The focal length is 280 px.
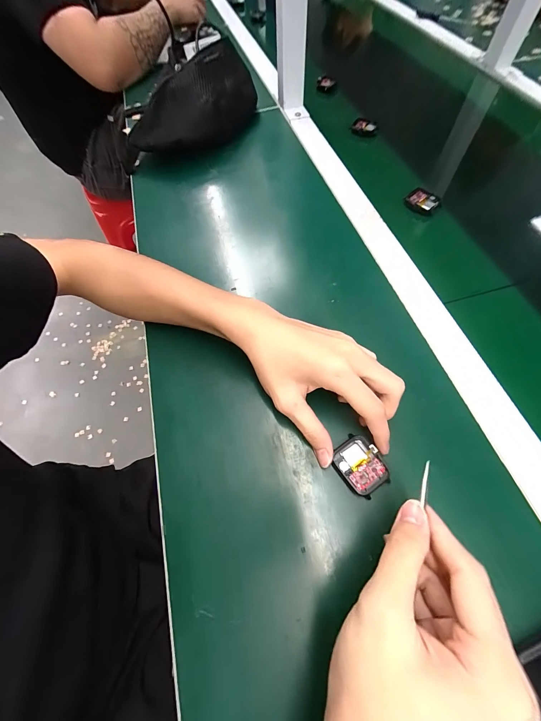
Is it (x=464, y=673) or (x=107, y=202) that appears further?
(x=107, y=202)

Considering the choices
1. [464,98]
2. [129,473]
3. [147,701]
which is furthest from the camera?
[464,98]

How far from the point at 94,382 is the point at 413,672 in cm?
128.7

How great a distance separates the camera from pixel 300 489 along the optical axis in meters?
0.248

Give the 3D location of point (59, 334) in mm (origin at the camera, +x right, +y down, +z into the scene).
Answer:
(-956, -119, 1284)

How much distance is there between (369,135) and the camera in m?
0.496

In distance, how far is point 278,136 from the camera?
1.701 feet

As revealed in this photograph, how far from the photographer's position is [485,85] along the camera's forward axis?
23.43 inches

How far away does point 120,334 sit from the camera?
4.168 feet

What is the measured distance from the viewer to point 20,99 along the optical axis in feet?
2.531

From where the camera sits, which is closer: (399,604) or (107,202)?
(399,604)

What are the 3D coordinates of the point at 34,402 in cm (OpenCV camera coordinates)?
(-94.2, 16.6, 112.9)

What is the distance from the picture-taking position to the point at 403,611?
0.510ft

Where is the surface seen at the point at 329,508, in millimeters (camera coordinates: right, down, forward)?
(51, 127, 242)

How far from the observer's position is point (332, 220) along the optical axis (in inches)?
17.44

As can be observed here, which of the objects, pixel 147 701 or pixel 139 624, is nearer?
pixel 147 701

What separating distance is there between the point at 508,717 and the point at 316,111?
79.3 centimetres

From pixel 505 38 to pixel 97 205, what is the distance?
46.08 inches

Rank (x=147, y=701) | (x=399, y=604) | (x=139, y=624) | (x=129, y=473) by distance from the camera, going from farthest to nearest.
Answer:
1. (x=129, y=473)
2. (x=139, y=624)
3. (x=147, y=701)
4. (x=399, y=604)

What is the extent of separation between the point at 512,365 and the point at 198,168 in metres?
0.868

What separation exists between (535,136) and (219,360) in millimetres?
795

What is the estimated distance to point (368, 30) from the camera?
4.088 feet

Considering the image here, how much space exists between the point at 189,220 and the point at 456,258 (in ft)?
3.147
